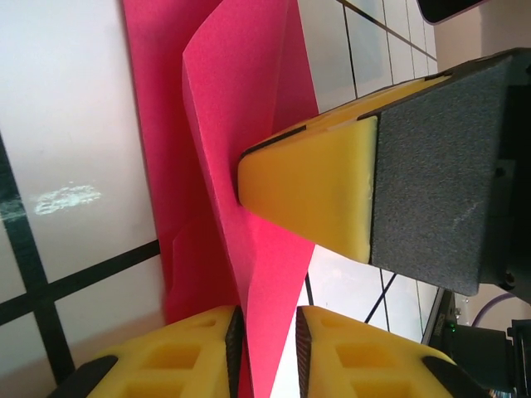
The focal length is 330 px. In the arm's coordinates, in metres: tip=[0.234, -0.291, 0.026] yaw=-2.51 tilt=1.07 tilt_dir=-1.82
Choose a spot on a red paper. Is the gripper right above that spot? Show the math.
Red paper: pixel (247, 87)
Spot straight below the gripper: (249, 317)
Gap right in the picture ≈ -0.003 m
Gap up in the picture ≈ 0.073 m
Picture right, in the arm's axes = (cos(yaw), sin(yaw)) = (cos(-2.51), sin(-2.51)) = (-0.807, -0.590)
Picture up, in the arm's axes = (-sin(yaw), cos(yaw)) = (0.590, -0.807)
Move = gap right * picture right + gap up * picture up = -0.003 * (-0.807, -0.590) + 0.073 * (0.590, -0.807) = (0.045, -0.057) m
Goal = tip + move = (0.234, -0.291) + (0.045, -0.057) = (0.279, -0.348) m
Distance to move = sqrt(0.045^2 + (-0.057)^2) = 0.073 m
Lined up (within 0.02 m)? 0.073 >= 0.02, so no
